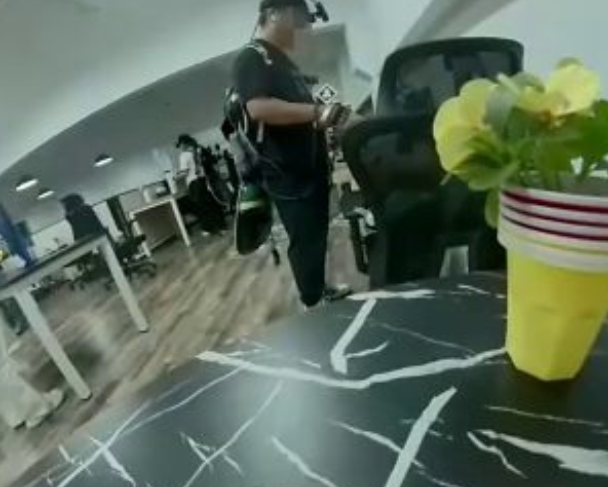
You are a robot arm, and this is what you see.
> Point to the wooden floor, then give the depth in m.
[198, 288], 2.57 metres
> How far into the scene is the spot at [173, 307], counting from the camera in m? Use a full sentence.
Relative to the camera, the spot at [173, 307] sits at a depth of 2.28 metres.
